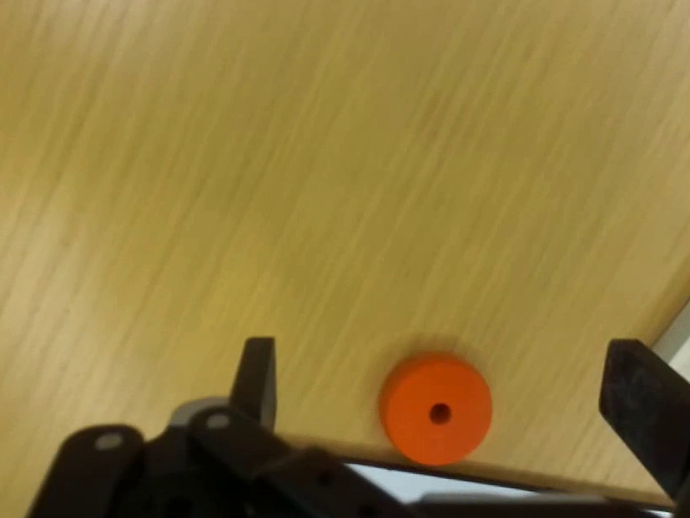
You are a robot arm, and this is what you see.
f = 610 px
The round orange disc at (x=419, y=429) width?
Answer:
Around 3.7 centimetres.
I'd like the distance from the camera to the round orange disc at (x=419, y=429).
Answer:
Around 20.0 centimetres.
